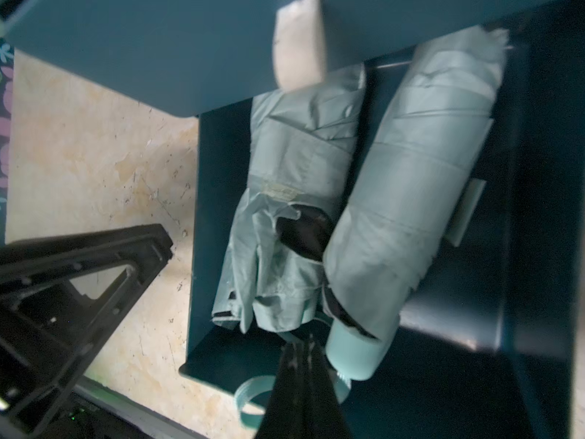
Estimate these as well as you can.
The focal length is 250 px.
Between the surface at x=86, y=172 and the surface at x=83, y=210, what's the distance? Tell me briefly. roughly 48 mm
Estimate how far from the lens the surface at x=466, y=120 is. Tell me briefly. Around 97 mm.
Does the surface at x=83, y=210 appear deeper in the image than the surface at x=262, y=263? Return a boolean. true
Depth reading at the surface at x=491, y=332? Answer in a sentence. It's about 142 mm away.
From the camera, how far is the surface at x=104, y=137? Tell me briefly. About 314 mm from the camera.
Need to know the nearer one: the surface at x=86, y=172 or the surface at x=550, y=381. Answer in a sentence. The surface at x=550, y=381 is in front.
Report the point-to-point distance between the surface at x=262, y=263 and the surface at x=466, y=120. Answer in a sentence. The distance is about 107 mm.
